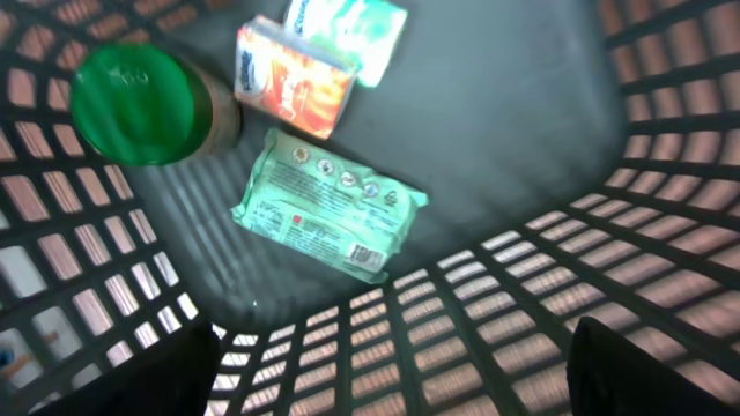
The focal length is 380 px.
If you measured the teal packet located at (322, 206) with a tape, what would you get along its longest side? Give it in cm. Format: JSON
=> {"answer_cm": 12.2}
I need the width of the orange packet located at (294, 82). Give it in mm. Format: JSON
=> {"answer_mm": 54}
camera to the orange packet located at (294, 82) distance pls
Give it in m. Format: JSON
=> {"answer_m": 0.247}
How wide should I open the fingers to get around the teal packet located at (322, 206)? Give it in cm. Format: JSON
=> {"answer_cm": 7.6}
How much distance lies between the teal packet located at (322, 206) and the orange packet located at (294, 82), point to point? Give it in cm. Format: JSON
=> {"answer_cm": 8.6}
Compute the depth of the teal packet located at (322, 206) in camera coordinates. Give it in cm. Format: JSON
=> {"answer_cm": 27.2}
